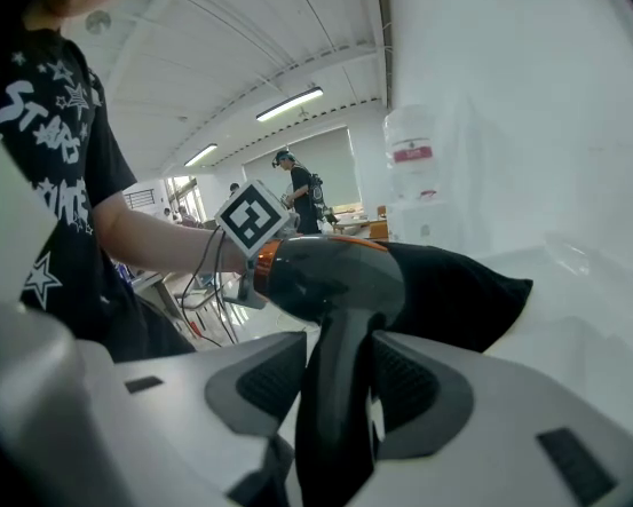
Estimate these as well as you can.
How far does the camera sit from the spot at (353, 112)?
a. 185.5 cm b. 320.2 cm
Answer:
b
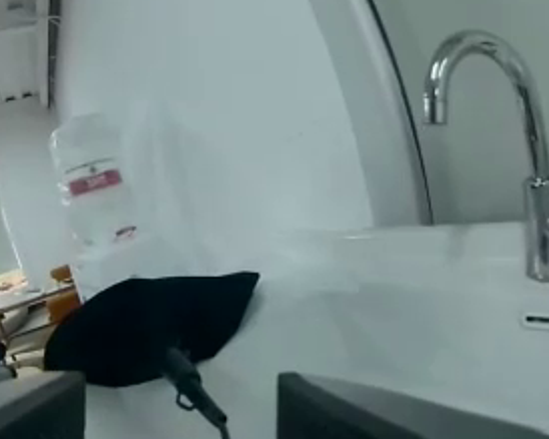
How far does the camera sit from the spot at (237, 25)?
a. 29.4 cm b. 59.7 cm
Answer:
b
